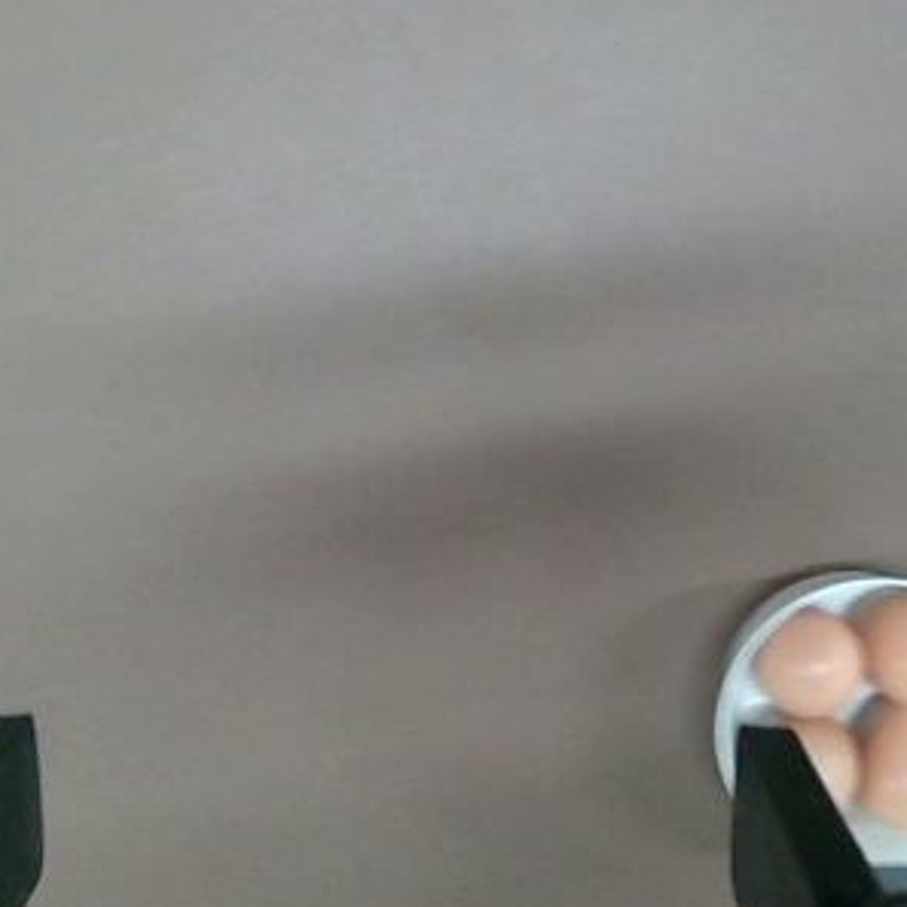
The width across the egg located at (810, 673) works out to 4.1 cm.
